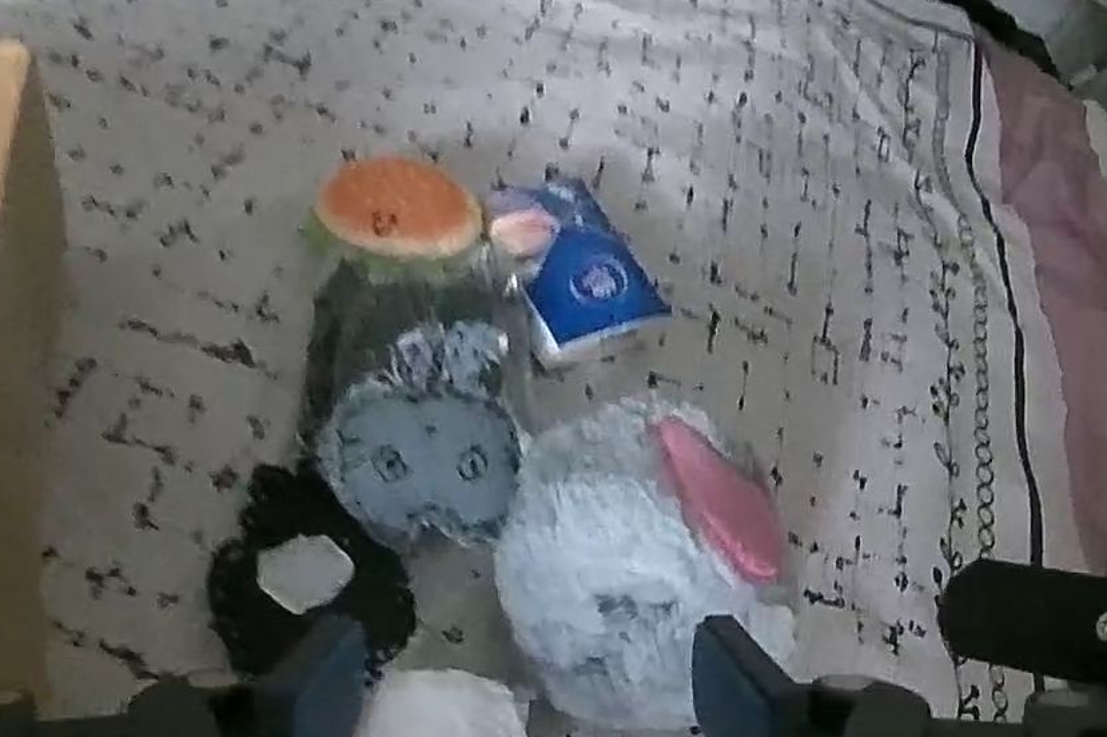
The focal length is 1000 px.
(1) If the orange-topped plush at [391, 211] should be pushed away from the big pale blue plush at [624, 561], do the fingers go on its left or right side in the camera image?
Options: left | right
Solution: right
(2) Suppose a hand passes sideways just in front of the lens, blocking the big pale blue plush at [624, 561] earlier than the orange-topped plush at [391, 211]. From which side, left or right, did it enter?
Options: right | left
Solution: right
